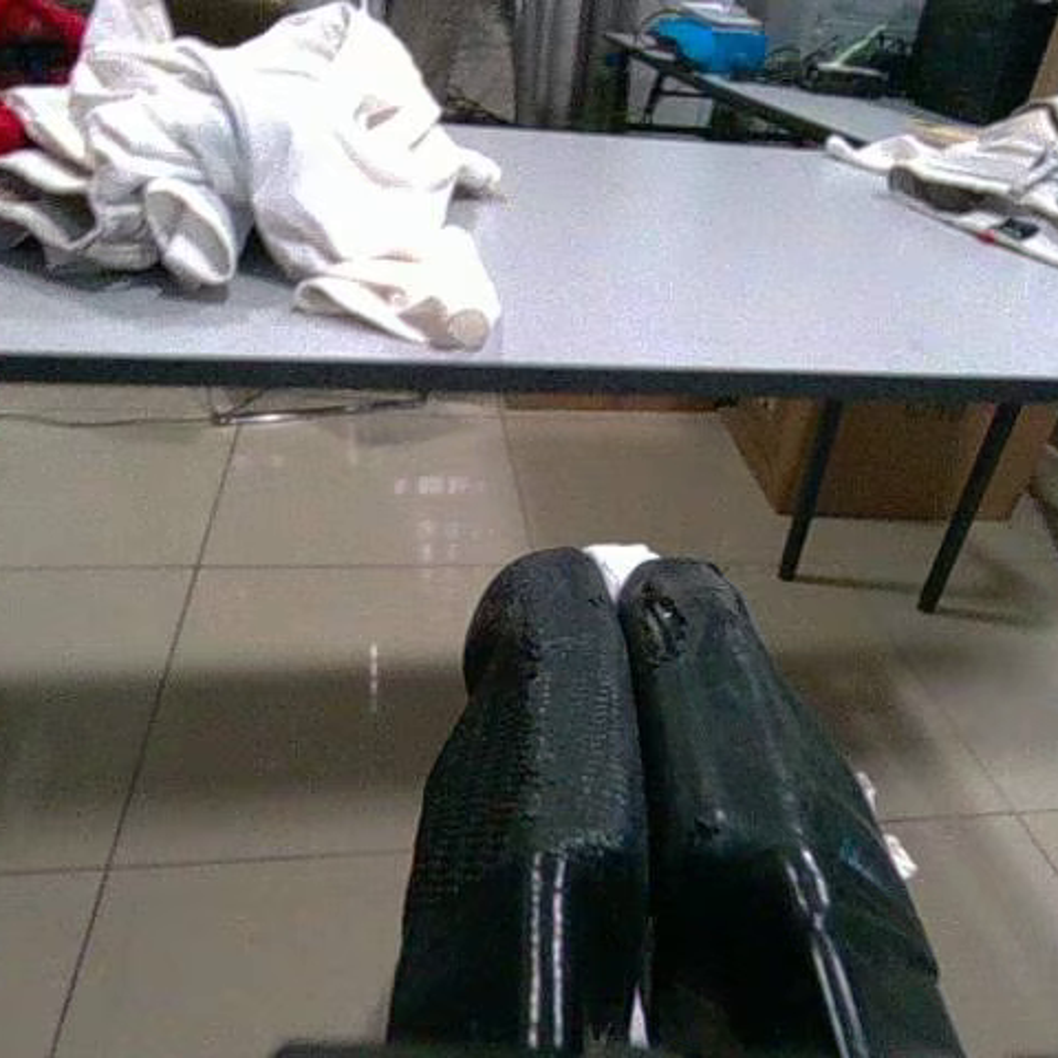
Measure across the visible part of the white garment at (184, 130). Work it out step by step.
Physical size ≈ 33.9 cm
Edge pixels: (4, 93), (485, 193)
Size in pixels = √((485 - 4)² + (193 - 93)²) = 491 px
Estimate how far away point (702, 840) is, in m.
0.06
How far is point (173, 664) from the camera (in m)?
1.17
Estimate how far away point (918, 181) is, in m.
0.88
